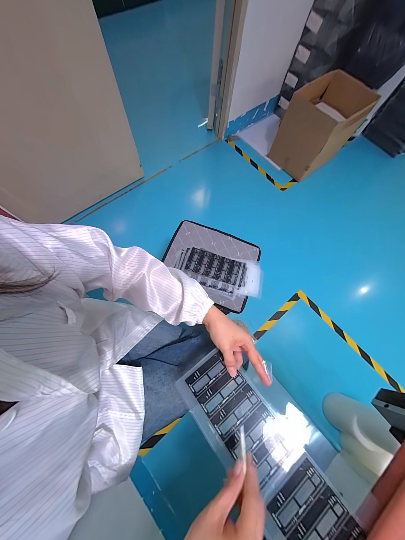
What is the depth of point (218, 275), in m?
0.640
